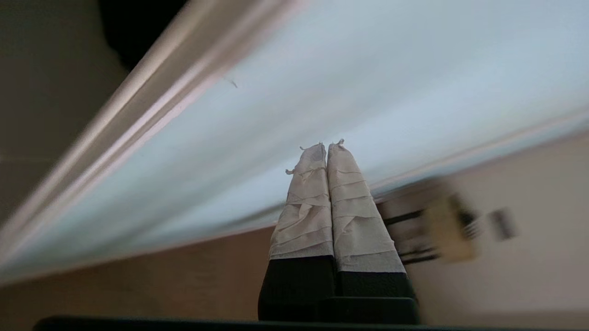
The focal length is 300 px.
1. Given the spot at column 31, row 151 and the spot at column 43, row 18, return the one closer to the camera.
spot at column 31, row 151
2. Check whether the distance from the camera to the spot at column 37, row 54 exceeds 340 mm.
Yes
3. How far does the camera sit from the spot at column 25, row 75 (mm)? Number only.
420
